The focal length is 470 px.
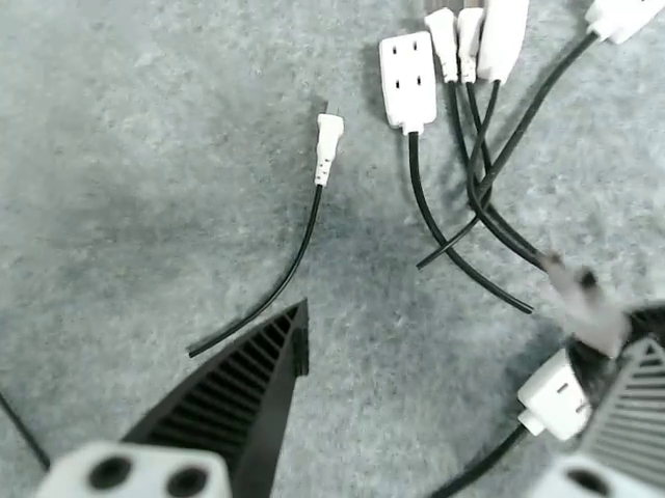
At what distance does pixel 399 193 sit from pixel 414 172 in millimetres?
16

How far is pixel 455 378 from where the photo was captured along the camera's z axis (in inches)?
9.78

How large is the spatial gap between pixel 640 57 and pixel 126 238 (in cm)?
31.9

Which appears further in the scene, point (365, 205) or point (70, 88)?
point (70, 88)

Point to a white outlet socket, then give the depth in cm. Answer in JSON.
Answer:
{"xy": [407, 67], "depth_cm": 26.2}

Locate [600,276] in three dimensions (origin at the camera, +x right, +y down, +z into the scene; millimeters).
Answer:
(142, 14, 249)

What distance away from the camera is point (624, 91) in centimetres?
26.6

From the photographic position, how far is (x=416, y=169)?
26.0cm

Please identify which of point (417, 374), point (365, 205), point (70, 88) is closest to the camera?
point (417, 374)

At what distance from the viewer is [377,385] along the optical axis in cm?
25.2

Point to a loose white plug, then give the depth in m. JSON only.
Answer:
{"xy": [327, 144], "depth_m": 0.264}

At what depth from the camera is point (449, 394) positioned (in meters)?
0.248

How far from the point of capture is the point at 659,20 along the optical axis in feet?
0.893

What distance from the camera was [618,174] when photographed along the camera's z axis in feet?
0.843

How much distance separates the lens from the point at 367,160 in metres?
0.275

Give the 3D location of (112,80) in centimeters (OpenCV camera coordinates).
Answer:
(-14.2, -10.9, 30.5)

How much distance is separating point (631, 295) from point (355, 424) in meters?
0.159
